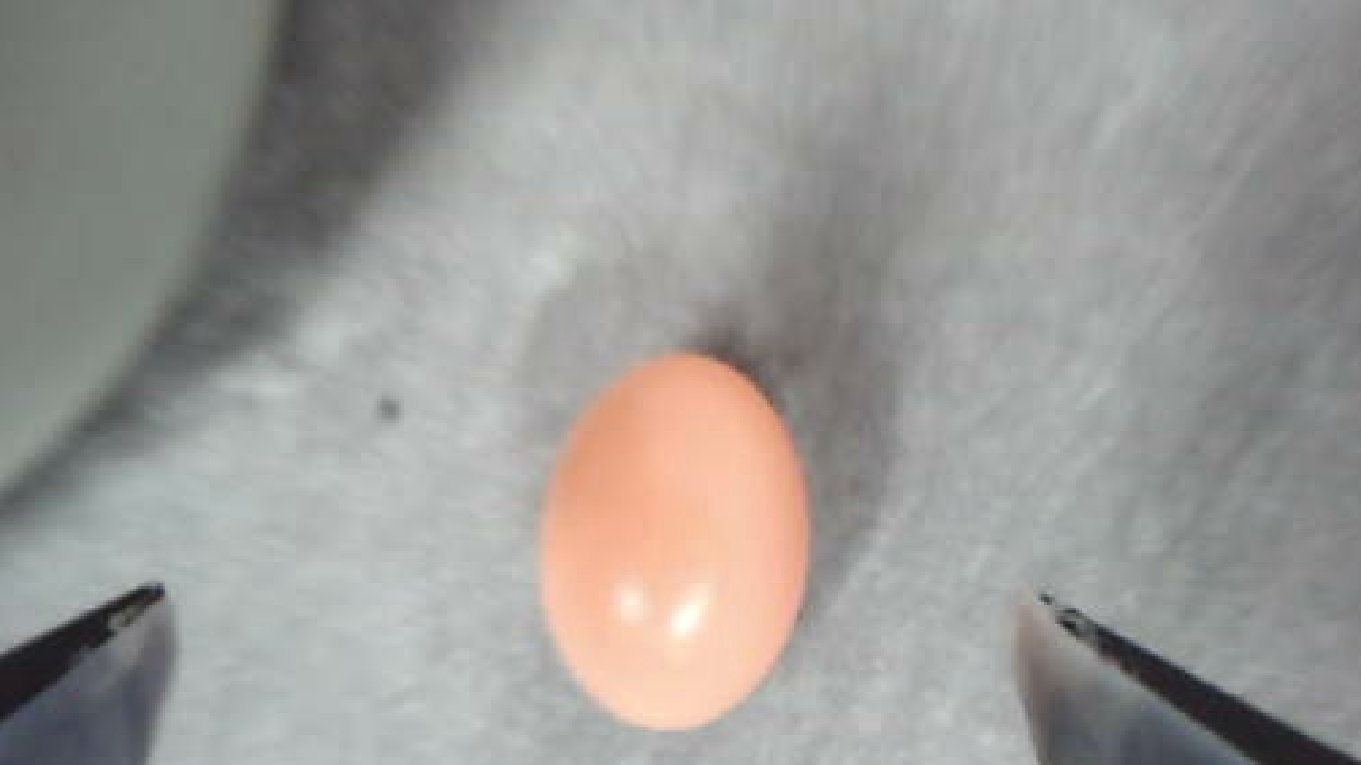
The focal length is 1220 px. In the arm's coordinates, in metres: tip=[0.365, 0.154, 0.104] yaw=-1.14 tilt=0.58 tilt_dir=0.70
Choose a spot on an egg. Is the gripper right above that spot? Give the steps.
Egg: pixel (676, 541)
Where the gripper would land: (674, 618)
Error right in the picture ≈ 0.001 m
Error up in the picture ≈ 0.011 m
Picture right, in the arm's axes = (cos(yaw), sin(yaw)) = (cos(-1.14), sin(-1.14)) = (0.418, -0.909)
Picture up, in the arm's axes = (-sin(yaw), cos(yaw)) = (0.909, 0.418)
Move = error right * picture right + error up * picture up = 0.001 * (0.418, -0.909) + 0.011 * (0.909, 0.418) = (0.010, 0.004) m
Target = tip + move = (0.365, 0.154) + (0.010, 0.004) = (0.375, 0.158) m
Distance to move = sqrt(0.010^2 + 0.004^2) = 0.011 m
Lined up (within 0.02 m)? 0.011 < 0.02, so yes
